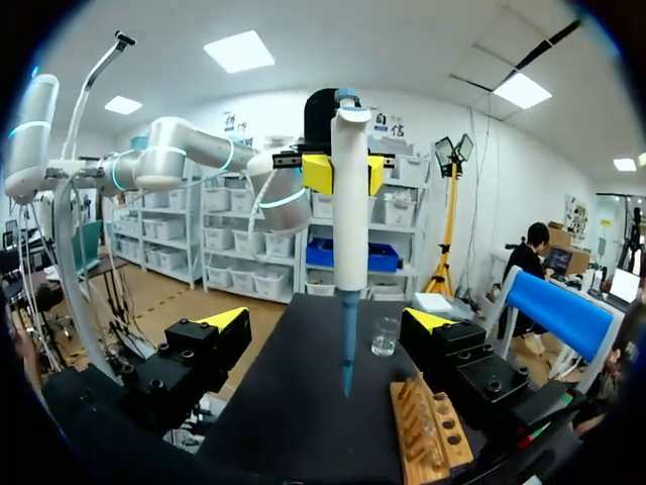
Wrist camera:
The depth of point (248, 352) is 1.37m.
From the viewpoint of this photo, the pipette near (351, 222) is 0.14m away.
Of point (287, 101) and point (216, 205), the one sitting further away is point (287, 101).
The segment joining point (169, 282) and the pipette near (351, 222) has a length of 3.04m.
